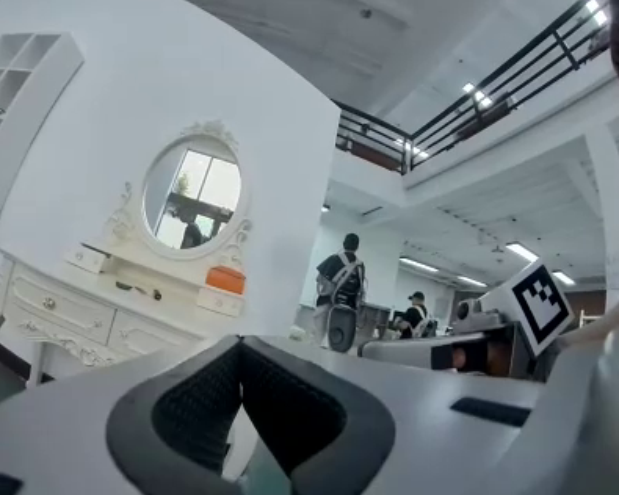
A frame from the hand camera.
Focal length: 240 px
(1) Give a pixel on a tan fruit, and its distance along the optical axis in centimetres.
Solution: The camera can't see the tan fruit from here.
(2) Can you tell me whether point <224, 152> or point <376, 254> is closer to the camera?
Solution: point <224, 152>
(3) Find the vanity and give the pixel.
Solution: <71, 314>
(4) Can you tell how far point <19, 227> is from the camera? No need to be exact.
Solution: about 61 cm
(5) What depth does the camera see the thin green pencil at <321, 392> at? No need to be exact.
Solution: The camera can't see the thin green pencil from here.
